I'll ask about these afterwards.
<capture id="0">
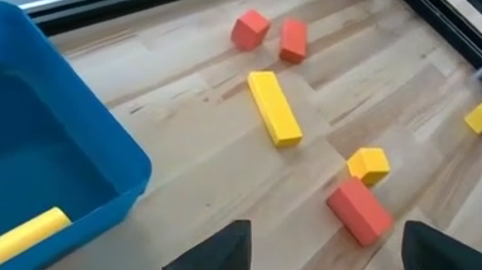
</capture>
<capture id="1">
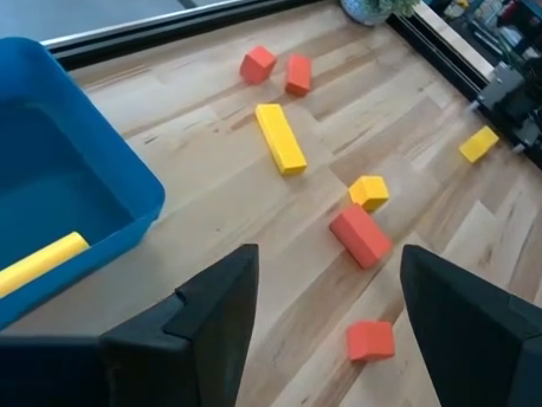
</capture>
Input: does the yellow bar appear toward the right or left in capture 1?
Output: Left.
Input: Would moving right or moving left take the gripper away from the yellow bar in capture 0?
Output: Right.
